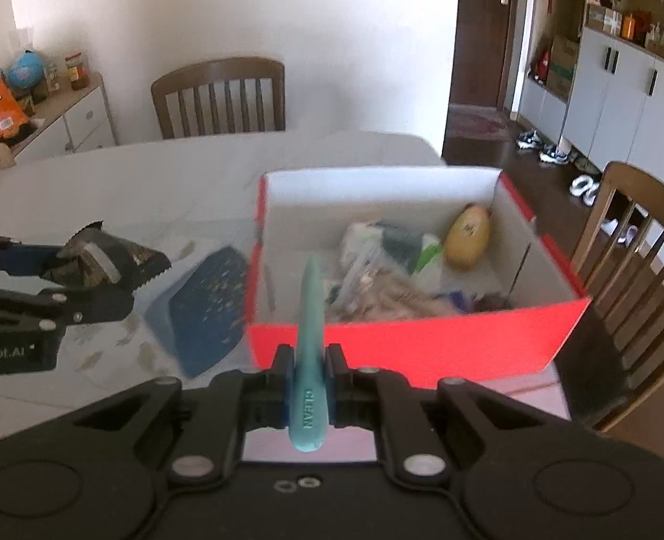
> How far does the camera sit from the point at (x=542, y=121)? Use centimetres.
The z-distance from the camera to the point at (x=542, y=121) is 247.6 centimetres.
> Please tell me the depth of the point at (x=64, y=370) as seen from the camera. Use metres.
In this image, the depth of the point at (x=64, y=370) is roughly 0.342 metres.
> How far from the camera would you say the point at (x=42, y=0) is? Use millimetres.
The depth of the point at (x=42, y=0) is 879 millimetres.
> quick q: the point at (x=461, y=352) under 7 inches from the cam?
No
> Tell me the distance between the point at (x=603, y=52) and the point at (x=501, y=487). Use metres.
In the real scene, the point at (x=603, y=52) and the point at (x=501, y=487) are separated by 2.564 metres, point to point.
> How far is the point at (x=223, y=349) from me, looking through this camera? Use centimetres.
The point at (x=223, y=349) appears at a camera distance of 37.8 centimetres.
